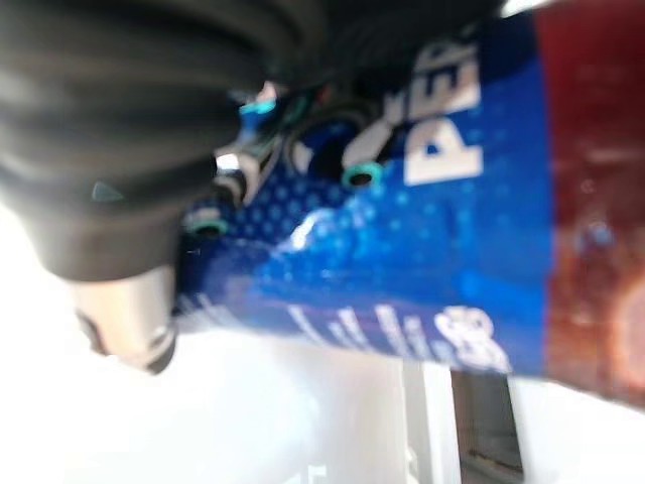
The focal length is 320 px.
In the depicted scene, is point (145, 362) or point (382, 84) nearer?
point (382, 84)

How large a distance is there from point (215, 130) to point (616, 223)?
67 millimetres

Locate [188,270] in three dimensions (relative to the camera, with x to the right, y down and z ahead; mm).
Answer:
(-33, 4, 89)

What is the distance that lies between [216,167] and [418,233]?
0.04m

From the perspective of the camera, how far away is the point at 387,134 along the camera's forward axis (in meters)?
0.07

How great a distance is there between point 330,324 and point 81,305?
0.194ft

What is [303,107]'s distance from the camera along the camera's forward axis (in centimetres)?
7.5

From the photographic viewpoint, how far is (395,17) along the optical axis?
0.204 ft

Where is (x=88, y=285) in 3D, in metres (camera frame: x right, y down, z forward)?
(-0.048, 0.006, 0.070)

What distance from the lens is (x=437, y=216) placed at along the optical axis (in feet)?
0.21

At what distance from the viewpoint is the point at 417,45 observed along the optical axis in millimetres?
68

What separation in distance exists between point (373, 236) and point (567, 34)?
0.163 feet

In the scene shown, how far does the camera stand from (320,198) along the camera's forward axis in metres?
0.08

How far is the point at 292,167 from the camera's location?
0.244 feet

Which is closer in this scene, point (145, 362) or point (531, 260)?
point (531, 260)

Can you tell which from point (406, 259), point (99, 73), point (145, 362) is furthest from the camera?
point (145, 362)

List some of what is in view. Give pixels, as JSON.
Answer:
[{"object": "blue label", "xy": [403, 233]}]

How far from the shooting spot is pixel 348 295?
7.3 cm
